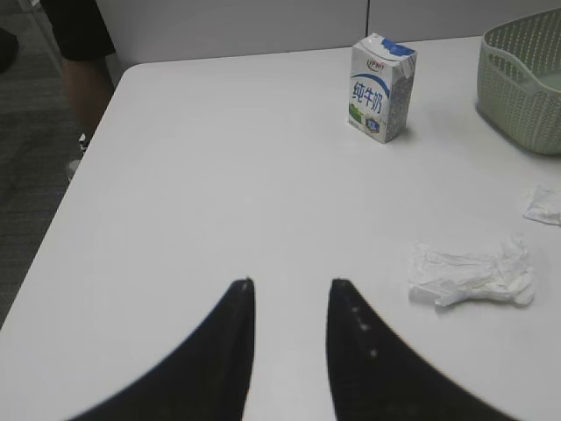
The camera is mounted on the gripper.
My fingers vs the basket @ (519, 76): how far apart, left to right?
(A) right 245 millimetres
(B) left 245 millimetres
(A)
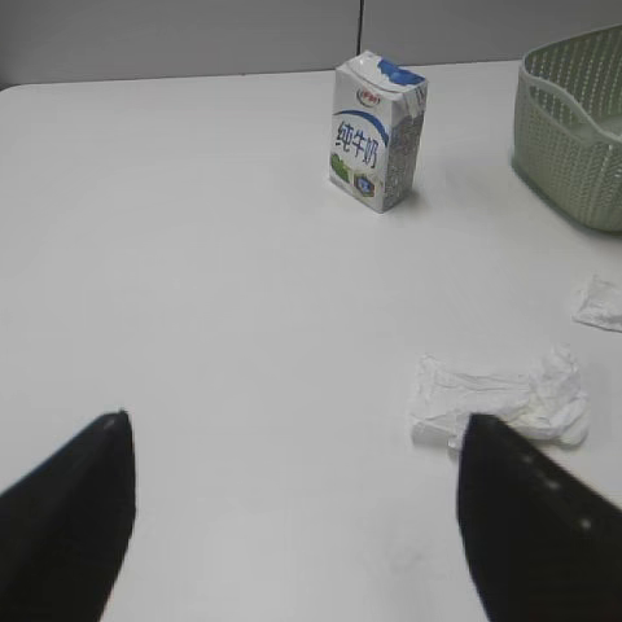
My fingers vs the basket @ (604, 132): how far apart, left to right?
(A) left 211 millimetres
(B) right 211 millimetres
(B)
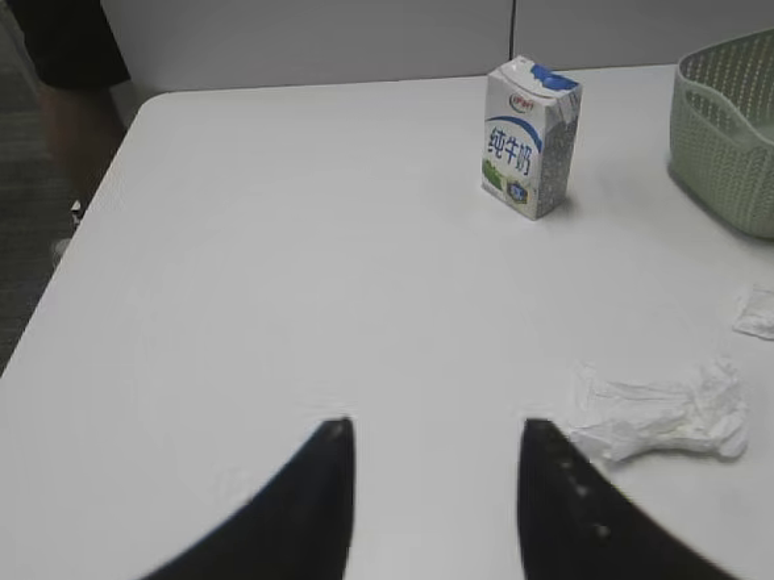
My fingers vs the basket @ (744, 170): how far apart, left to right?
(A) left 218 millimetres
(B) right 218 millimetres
(B)
